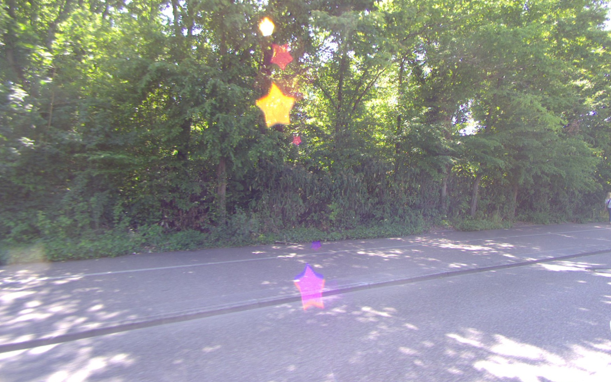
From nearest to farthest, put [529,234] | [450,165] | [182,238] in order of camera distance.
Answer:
[182,238]
[529,234]
[450,165]

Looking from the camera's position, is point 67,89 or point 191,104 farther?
point 67,89

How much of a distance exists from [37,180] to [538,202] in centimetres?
2131

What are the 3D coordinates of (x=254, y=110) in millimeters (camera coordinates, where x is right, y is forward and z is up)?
(-1294, 8434, 1967)

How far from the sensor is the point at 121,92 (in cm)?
863

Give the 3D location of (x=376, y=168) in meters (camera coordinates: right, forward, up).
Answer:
(2.76, 12.79, 0.85)

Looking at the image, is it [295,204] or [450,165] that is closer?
[295,204]

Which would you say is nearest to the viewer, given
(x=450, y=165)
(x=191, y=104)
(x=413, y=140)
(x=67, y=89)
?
(x=191, y=104)

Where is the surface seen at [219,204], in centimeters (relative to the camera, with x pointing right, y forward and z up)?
(-266, 1029, -40)

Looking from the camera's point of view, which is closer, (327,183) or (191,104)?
(191,104)

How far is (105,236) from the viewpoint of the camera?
757cm

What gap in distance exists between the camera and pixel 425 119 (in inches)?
569

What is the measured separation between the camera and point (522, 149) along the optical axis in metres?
14.9

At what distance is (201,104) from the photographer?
773 cm

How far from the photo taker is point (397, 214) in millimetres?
13543

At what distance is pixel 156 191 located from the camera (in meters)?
9.33

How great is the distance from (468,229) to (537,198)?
8024 millimetres

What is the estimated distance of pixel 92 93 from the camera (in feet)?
26.7

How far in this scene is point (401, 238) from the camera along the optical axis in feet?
33.7

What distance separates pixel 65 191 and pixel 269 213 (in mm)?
5455

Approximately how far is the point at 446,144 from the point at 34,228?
13.0 m

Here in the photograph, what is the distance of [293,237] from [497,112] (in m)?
11.3

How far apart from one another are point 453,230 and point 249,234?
25.2 feet
